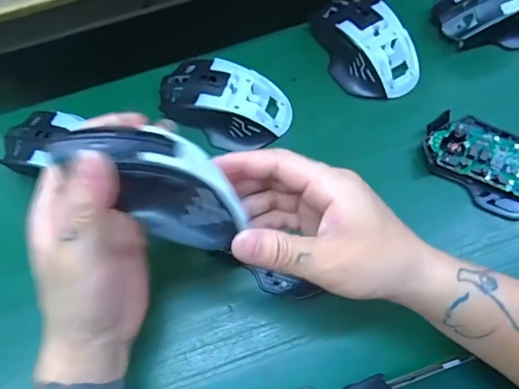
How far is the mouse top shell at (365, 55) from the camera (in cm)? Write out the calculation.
Edge pixels: (313, 37), (411, 37)
True size ≈ 8.8 cm
Apparent size = 411 - 313 = 98 px
Focal length ≈ 440 px
Depth = focal length · true size / apparent size = 440 · 8.8 / 98 = 39.5 cm
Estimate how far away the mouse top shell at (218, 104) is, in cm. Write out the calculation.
Edge pixels: (172, 71), (279, 137)
True size ≈ 10.9 cm
Apparent size = √((279 - 172)² + (137 - 71)²) = 126 px
Depth = focal length · true size / apparent size = 440 · 10.9 / 126 = 38.1 cm
